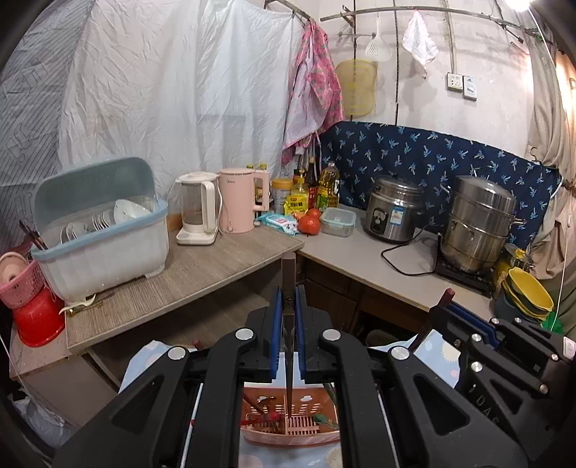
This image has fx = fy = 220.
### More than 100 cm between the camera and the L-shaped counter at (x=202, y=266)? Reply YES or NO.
NO.

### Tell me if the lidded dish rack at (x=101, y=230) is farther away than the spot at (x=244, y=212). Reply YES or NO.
NO.

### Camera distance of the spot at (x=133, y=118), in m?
0.517 m.

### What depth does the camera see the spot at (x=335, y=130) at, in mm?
1186 mm.

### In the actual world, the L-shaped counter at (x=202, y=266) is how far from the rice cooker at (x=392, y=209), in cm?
73.1 cm.

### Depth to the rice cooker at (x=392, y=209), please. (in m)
0.821 m.

